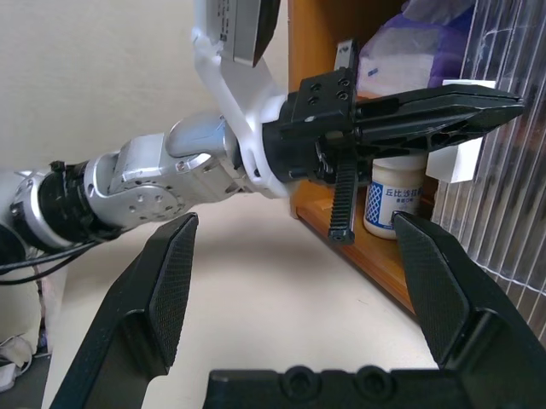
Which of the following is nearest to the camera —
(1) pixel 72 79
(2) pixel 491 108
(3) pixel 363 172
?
(2) pixel 491 108

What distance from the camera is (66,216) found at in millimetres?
235

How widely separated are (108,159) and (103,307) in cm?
19.7

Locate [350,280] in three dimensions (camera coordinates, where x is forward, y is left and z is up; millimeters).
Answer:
(301, -73, -69)

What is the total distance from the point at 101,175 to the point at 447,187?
0.226m

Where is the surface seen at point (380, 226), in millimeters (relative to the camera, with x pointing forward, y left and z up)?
(320, -106, -21)

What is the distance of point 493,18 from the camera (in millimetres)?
159

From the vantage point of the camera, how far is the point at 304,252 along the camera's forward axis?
1.127 feet

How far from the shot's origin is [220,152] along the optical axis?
0.189m

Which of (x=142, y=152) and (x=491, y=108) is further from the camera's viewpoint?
(x=142, y=152)

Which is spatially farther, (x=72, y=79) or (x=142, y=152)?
(x=72, y=79)

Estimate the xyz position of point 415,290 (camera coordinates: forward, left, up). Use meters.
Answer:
(0.094, -0.041, -0.024)

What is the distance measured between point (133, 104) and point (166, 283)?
894 millimetres

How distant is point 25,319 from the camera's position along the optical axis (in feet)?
2.969

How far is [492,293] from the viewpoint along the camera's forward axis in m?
0.070

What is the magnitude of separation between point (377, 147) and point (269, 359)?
16.1cm

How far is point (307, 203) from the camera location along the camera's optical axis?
384 millimetres

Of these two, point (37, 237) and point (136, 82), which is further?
point (136, 82)

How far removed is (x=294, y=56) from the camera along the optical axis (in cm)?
31.7

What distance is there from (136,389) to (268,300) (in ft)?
0.725

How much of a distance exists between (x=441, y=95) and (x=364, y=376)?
126 millimetres

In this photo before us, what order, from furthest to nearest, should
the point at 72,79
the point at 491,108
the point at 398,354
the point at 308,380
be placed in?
the point at 72,79
the point at 398,354
the point at 491,108
the point at 308,380

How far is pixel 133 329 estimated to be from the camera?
0.068m
